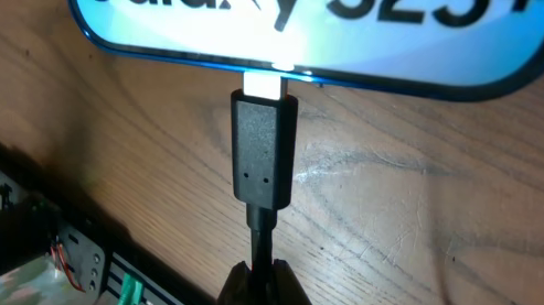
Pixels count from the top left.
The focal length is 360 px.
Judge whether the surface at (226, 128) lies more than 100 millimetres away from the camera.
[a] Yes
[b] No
a
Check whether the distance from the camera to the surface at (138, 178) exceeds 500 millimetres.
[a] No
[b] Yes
a
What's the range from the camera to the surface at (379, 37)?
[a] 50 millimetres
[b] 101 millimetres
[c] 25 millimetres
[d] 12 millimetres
a
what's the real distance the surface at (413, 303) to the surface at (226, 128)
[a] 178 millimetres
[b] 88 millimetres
a
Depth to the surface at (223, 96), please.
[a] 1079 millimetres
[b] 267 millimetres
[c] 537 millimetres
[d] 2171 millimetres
b
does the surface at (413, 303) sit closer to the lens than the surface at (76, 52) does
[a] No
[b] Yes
b
